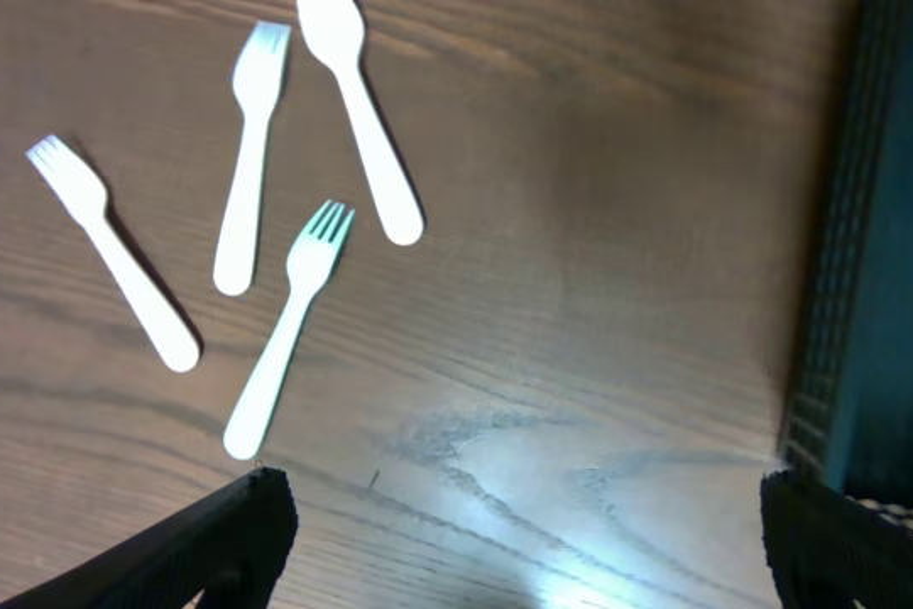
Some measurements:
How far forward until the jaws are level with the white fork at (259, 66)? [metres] Estimated 0.274 m.
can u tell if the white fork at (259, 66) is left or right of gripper The white fork at (259, 66)? left.
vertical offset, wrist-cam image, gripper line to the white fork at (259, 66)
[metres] 0.057 m up relative to the gripper axis.
